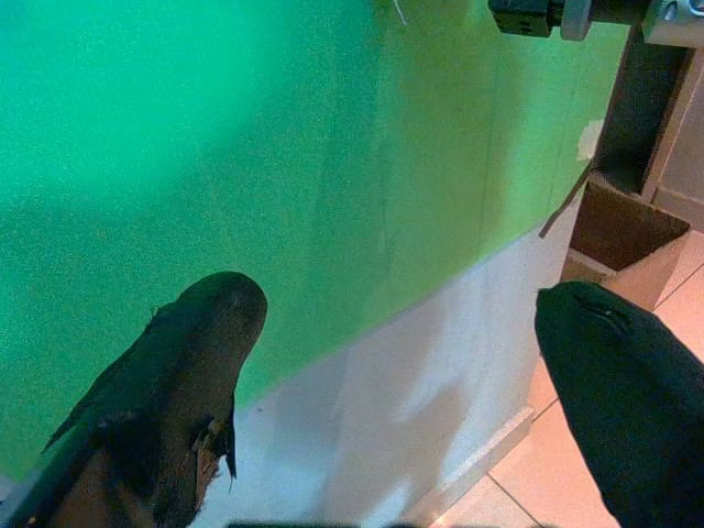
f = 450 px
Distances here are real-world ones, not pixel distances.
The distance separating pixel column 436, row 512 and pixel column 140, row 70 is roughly 0.787m.
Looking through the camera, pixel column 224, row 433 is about 0.082m away.
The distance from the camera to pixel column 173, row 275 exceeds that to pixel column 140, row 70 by 0.057m.
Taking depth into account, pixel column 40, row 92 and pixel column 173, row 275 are 0.109m apart.
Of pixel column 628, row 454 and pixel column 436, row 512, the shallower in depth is pixel column 628, row 454.
